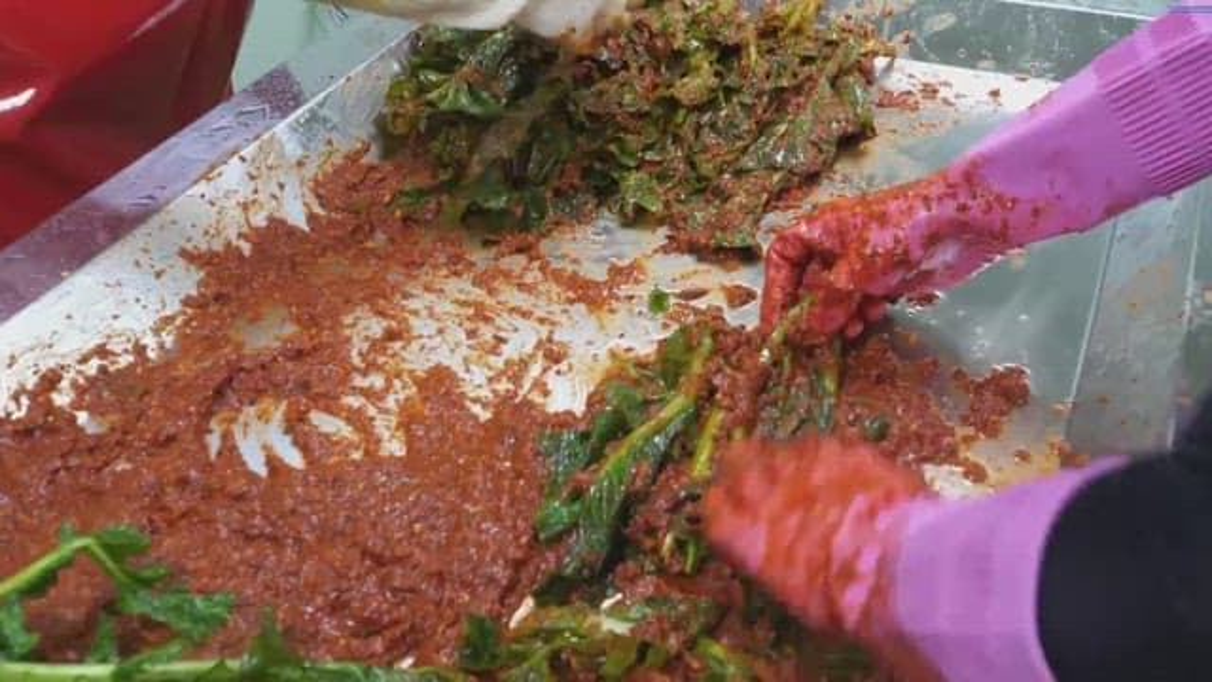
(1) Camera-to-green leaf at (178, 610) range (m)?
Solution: approximately 1.34 m
